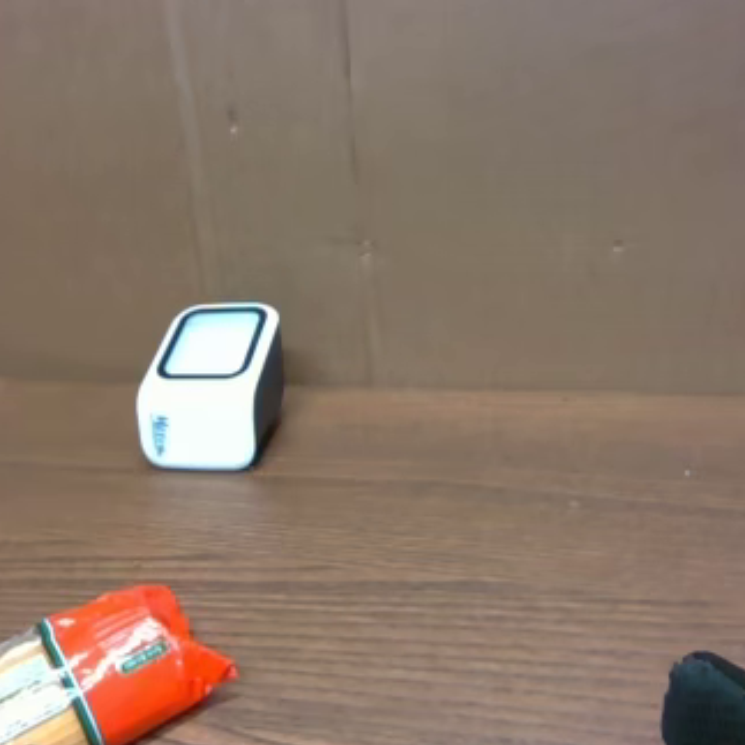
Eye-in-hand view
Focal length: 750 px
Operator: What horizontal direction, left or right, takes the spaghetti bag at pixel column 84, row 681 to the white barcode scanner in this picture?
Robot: right
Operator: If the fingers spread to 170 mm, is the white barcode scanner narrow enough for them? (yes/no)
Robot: yes
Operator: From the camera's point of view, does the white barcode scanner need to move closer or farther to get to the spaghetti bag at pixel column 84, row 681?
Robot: closer
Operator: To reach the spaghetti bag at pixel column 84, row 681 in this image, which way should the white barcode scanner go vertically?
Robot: down
